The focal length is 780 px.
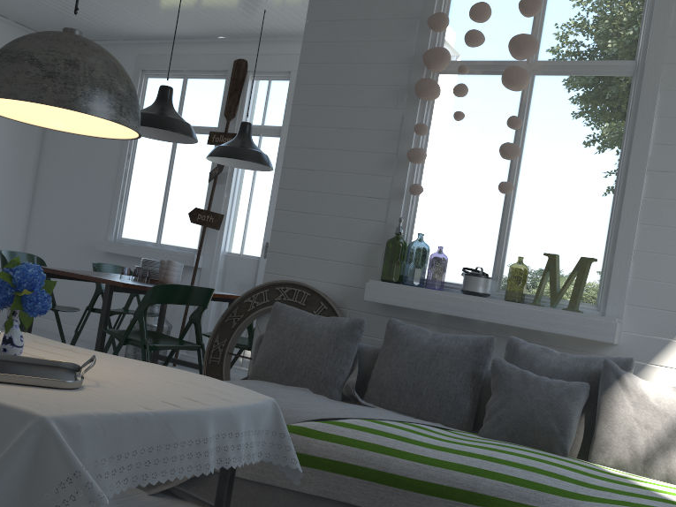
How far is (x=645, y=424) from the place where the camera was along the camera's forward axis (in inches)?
142

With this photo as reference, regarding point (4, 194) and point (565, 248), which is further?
point (4, 194)

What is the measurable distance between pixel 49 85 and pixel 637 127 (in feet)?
10.5

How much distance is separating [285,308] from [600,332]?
1781 mm

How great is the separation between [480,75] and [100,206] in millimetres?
5872

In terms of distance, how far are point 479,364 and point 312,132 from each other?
6.79 ft

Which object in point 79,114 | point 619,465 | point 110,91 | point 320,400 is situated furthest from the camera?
point 320,400

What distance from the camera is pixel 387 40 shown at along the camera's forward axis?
17.0 ft

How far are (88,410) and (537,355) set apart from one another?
2.58m

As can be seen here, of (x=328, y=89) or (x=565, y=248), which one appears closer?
(x=565, y=248)

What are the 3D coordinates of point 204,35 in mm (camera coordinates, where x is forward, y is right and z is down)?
(8793, -1502, -2448)

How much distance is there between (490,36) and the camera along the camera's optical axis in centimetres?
493

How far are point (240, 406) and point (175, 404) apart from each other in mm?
287

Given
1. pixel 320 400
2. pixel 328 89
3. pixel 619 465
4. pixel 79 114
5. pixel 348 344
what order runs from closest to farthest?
pixel 79 114, pixel 619 465, pixel 320 400, pixel 348 344, pixel 328 89

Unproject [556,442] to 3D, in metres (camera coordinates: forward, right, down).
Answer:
(3.64, 1.00, 0.87)

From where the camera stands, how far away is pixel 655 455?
140 inches

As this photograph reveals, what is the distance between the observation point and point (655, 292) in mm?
4280

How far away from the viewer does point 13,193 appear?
9717mm

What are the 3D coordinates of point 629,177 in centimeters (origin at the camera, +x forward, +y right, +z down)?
(439, 160, -41)

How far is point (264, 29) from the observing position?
325 inches

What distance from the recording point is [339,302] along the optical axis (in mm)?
5138

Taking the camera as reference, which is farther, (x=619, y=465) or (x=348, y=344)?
(x=348, y=344)

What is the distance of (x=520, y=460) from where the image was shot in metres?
3.39
